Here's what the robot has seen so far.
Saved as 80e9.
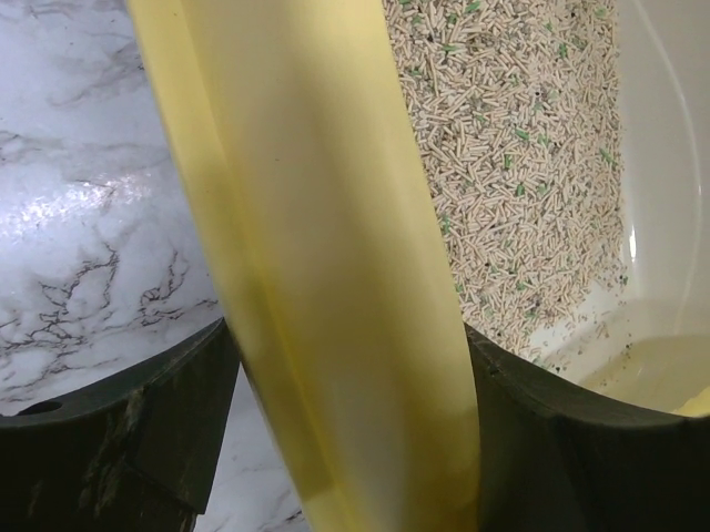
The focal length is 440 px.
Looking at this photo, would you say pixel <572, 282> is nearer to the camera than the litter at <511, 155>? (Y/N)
N
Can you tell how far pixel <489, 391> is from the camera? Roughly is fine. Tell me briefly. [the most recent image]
Approximately 4 inches.
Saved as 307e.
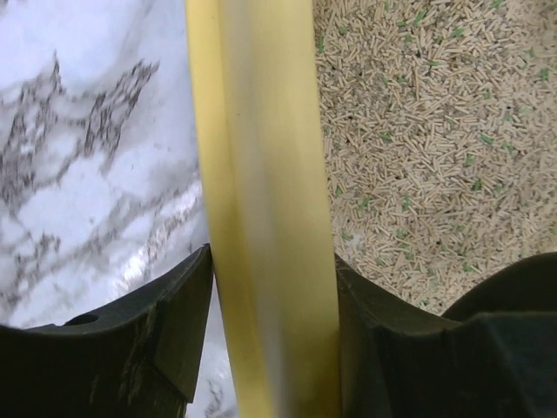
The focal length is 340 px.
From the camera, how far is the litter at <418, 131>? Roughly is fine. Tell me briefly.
Its depth is about 8 inches.
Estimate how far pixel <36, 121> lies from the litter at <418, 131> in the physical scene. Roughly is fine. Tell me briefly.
About 9 inches.
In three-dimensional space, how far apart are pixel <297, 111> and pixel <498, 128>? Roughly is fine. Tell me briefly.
Around 8 inches.
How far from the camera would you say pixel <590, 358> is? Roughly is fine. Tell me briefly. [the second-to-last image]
11 inches, roughly.
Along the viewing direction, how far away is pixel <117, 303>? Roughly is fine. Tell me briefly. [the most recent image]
Its depth is about 4 inches.
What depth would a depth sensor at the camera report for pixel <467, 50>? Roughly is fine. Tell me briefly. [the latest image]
Roughly 8 inches from the viewpoint.
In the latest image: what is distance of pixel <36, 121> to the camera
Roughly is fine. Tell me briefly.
Its depth is about 8 inches.
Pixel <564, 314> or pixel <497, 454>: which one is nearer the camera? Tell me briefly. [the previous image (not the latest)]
Looks like pixel <497, 454>.
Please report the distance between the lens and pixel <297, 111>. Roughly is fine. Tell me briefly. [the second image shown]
Depth: 3 inches.
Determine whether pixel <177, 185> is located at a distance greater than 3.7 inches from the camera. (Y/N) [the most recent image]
Y
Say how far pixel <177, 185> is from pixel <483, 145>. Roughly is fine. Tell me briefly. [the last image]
Approximately 8 inches.
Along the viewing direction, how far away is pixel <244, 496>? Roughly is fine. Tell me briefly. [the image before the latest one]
I'd say 8 inches.
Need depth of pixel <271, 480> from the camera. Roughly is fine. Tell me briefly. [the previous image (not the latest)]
Close to 9 inches.
